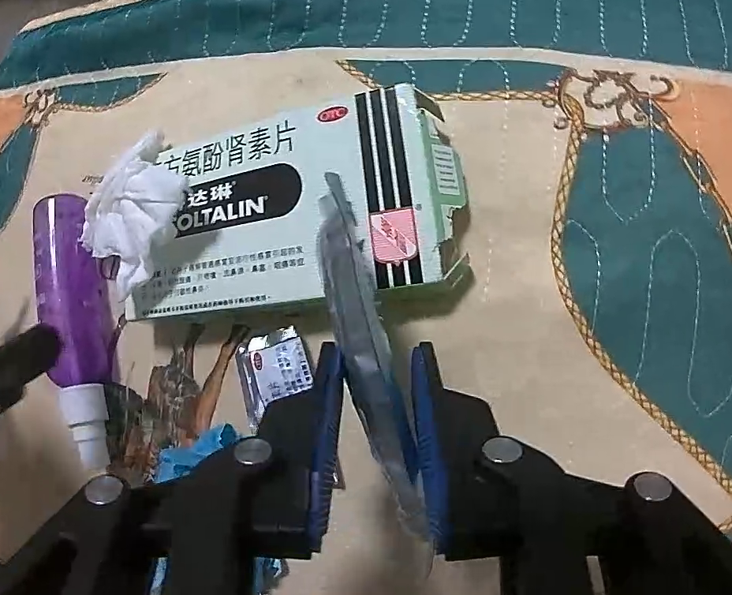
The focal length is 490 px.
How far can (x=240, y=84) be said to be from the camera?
0.20m

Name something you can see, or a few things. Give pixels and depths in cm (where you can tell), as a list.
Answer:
- pale green medicine box (289, 209): 16.3 cm
- empty blister pack (364, 312)

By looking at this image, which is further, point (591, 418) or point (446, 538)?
point (591, 418)

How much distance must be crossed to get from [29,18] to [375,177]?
975mm

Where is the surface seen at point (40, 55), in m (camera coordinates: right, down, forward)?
(-0.228, -0.159, 0.249)

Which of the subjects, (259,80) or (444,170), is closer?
(444,170)

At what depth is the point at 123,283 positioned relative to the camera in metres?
0.17

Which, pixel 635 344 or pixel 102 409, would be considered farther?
pixel 102 409

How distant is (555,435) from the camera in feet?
0.49

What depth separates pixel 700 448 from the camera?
5.18 inches

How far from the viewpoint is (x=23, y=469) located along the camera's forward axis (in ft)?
0.69

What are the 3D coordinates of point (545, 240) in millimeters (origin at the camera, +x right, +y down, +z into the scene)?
(62, -19, 158)

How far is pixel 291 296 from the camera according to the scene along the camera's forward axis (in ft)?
0.52

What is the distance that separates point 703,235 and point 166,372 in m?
0.22

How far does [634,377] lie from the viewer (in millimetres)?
143

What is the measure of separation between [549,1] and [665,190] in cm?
9.4

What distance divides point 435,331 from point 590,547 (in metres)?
0.10

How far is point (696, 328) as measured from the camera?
0.14m
